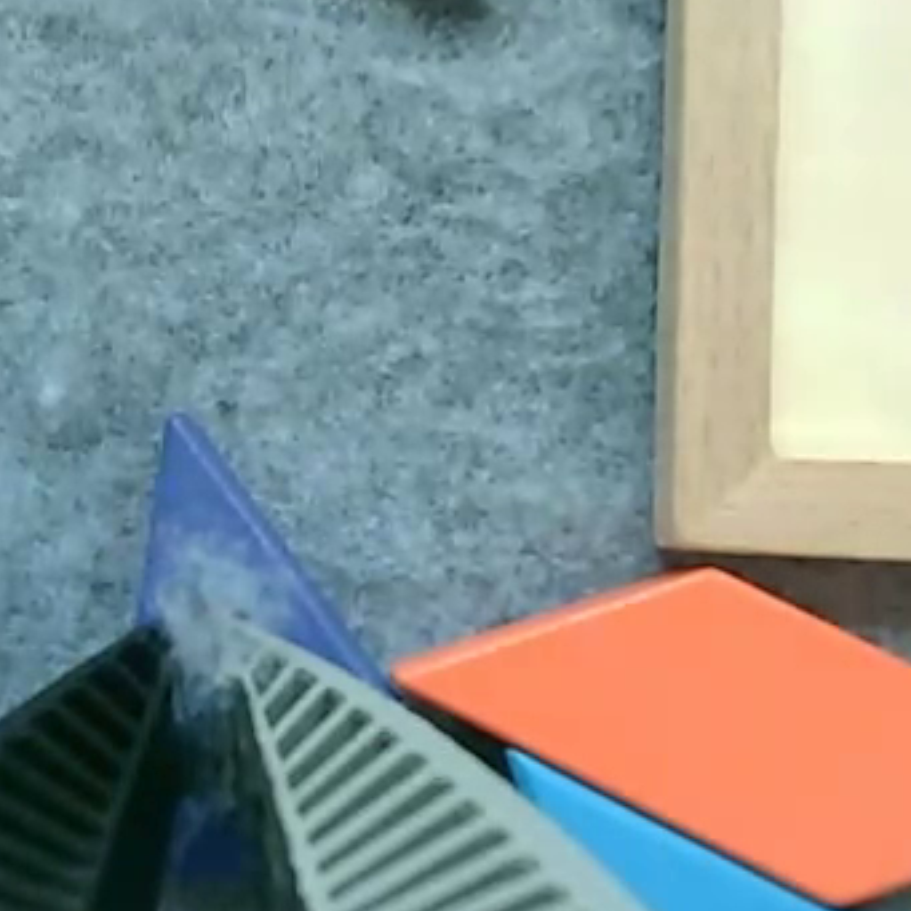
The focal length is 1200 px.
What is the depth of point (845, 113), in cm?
12.8
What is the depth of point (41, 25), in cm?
13.7
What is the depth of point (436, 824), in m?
0.093
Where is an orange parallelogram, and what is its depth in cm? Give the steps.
Location: (821, 760)
Edge pixels: (714, 845), (821, 624)
Size in pixels = √((821 - 714)² + (845 - 624)²) = 246 px
Real size ≈ 2.4 cm
Depth = focal length × real size / size in pixels = 1200 × 2.4 / 246 = 11.7 cm
